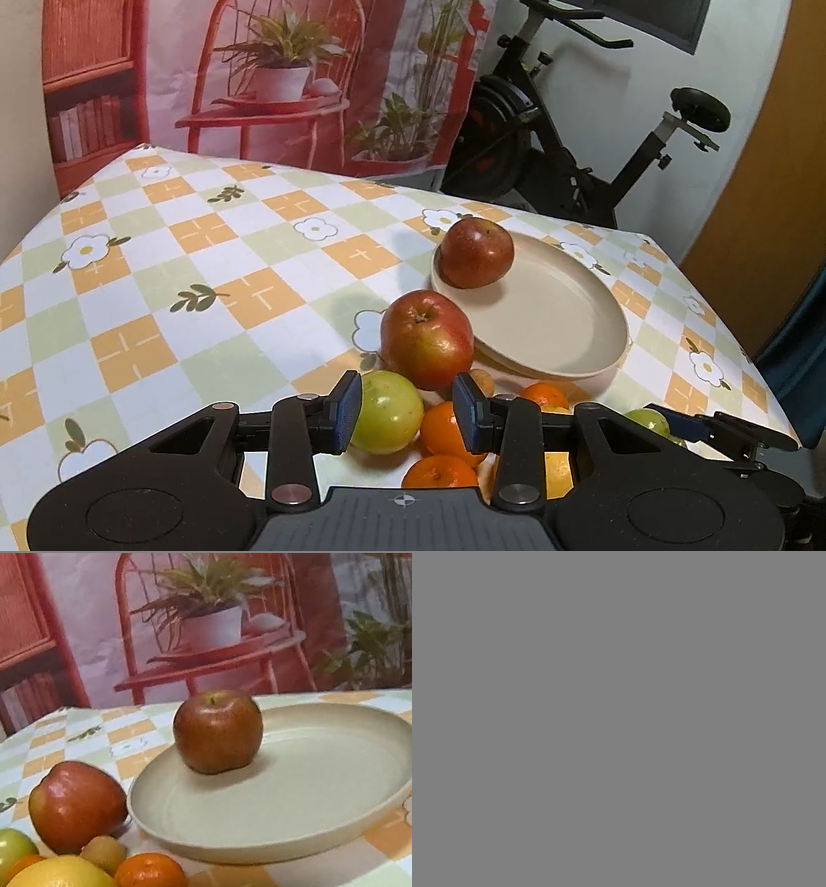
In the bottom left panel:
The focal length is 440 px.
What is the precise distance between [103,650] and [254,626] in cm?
34.7

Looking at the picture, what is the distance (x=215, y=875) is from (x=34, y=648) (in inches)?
32.14

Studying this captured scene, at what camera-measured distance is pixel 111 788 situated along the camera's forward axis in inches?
10.68

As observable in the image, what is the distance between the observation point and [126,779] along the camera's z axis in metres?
0.380

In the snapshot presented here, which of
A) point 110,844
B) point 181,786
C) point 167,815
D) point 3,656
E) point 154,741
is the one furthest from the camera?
point 3,656

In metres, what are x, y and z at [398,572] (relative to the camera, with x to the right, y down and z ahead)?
(0.494, -0.414, 1.043)

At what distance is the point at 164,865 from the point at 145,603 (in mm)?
816

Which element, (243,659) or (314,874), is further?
(243,659)

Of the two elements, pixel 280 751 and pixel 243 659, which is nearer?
pixel 280 751

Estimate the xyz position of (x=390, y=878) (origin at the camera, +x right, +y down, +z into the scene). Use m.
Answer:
(0.087, 0.072, 0.183)

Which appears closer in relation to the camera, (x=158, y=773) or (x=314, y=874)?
(x=314, y=874)

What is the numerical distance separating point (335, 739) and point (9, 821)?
11.50 inches

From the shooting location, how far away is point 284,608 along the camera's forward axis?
3.329ft

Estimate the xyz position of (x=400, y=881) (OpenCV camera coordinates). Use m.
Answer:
(0.091, 0.072, 0.179)

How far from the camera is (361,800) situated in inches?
9.68

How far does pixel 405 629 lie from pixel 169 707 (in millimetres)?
817

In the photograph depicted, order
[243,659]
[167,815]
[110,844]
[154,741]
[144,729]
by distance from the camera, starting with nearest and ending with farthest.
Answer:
1. [110,844]
2. [167,815]
3. [154,741]
4. [144,729]
5. [243,659]

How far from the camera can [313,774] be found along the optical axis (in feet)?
0.954

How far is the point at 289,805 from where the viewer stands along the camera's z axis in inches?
10.40

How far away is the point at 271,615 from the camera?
1013 mm

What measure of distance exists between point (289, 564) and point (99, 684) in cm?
51.5

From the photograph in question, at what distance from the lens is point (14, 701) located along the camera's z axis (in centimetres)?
91.9

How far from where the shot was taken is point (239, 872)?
0.721 feet
